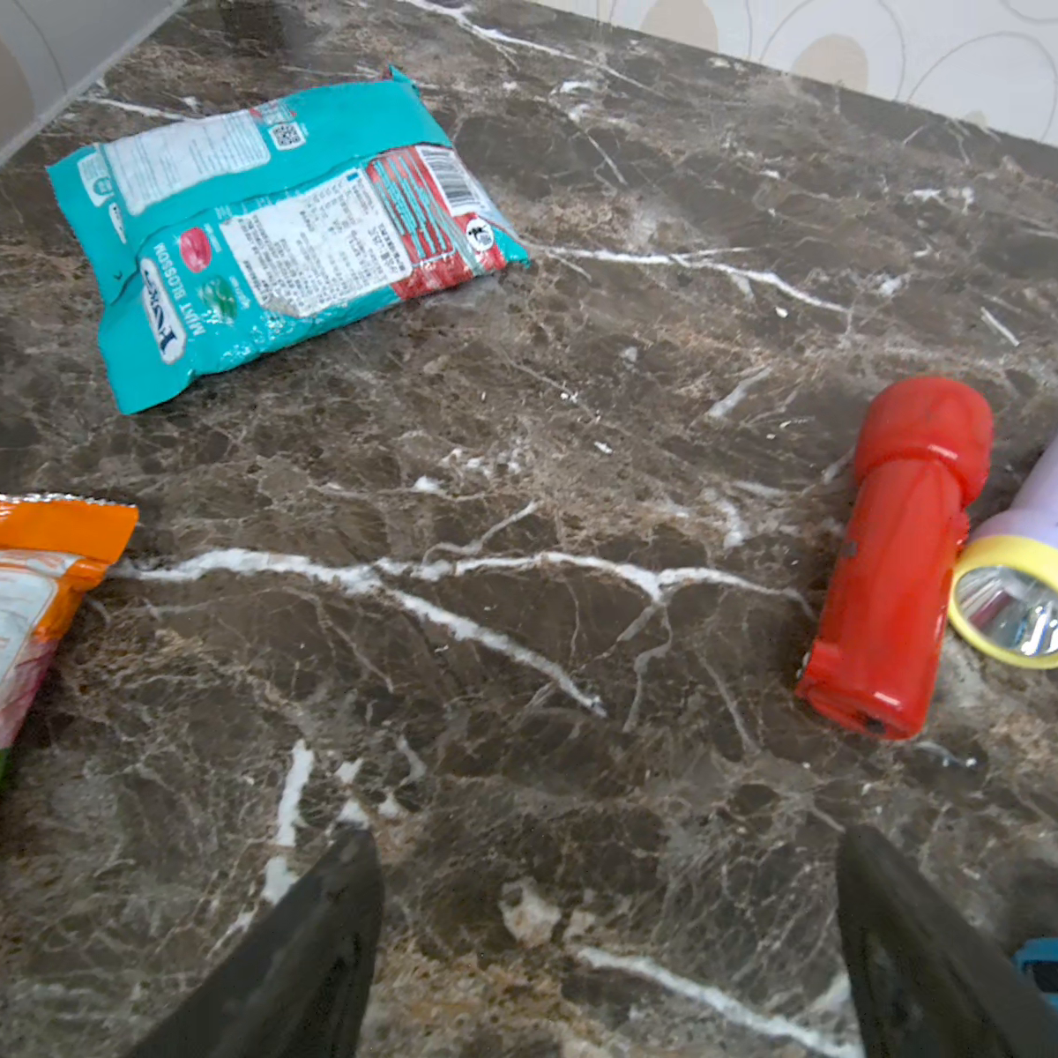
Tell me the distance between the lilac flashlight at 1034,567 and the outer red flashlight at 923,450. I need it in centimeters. 4.9 centimetres.
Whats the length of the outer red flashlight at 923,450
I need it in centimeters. 12.3 centimetres.
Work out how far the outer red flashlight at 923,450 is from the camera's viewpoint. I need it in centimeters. 20.9 centimetres.
